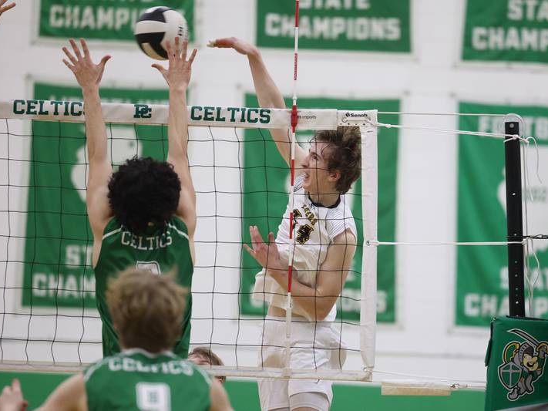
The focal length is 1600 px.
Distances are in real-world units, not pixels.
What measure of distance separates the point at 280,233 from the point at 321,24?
22.6 ft

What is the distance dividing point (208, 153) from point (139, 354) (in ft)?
35.9

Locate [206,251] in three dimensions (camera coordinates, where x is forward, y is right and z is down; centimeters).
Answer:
(1566, -66, 45)

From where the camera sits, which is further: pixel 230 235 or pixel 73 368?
pixel 230 235

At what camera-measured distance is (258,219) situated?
1491 centimetres

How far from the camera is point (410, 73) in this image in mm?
16083

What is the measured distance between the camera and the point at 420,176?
15911 mm

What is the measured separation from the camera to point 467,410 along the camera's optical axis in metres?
15.4

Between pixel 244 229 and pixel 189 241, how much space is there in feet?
27.6

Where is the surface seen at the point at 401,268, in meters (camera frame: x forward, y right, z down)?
(15.70, 1.25, 0.62)

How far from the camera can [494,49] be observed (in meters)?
16.1

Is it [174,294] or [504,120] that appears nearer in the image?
[174,294]

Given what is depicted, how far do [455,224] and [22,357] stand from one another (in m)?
4.39

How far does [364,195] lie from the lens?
8.53 metres

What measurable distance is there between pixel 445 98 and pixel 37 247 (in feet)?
14.2

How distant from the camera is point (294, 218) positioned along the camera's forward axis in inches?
362

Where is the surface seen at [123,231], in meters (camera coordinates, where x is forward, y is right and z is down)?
(6.59, -0.62, 0.11)

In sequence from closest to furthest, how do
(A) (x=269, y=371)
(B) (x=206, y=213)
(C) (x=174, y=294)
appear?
(C) (x=174, y=294)
(A) (x=269, y=371)
(B) (x=206, y=213)

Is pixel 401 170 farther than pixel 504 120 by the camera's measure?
Yes

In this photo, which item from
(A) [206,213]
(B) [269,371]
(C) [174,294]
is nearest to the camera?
(C) [174,294]

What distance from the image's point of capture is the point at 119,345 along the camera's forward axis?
639 centimetres

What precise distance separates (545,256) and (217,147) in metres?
3.41

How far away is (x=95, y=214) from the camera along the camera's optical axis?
6662mm
